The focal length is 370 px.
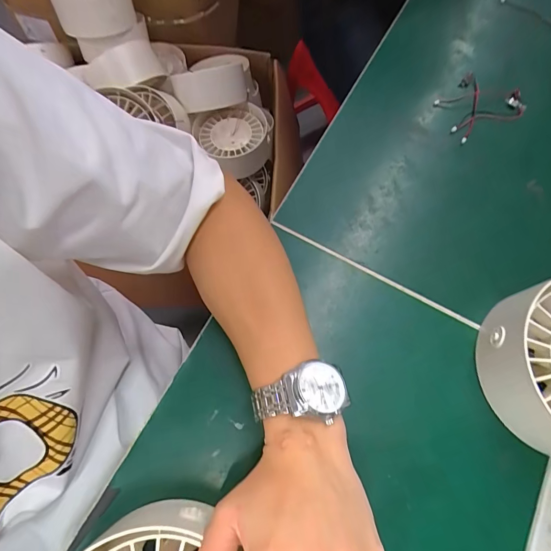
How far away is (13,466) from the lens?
0.286 m

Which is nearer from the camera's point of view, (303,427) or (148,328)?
(303,427)

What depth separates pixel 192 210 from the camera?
0.891 ft

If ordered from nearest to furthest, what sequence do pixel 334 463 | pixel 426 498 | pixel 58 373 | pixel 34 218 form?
pixel 34 218
pixel 334 463
pixel 58 373
pixel 426 498

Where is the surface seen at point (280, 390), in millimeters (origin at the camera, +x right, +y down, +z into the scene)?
(3, 76, 242)

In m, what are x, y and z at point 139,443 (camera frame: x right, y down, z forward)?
(-0.106, 0.131, 0.284)

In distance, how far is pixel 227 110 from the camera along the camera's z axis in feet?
2.540

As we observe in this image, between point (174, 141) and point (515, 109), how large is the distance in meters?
0.390

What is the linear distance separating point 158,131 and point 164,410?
0.725 ft

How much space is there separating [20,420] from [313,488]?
0.218m

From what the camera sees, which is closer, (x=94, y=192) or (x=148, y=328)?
(x=94, y=192)

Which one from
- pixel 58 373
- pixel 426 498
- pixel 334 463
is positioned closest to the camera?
pixel 334 463

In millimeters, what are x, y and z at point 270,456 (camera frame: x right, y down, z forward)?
(-3, 115, 232)

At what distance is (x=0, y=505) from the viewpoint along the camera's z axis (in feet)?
0.956

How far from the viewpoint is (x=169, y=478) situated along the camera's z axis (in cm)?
27.5

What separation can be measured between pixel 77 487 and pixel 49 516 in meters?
0.029

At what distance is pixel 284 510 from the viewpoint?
7.74 inches

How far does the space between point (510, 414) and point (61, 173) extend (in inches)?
14.43

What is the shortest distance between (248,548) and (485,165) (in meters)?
0.422

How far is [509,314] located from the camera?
1.013 ft

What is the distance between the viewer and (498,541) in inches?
10.83

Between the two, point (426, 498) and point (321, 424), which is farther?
point (426, 498)

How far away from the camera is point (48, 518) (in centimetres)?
31.9
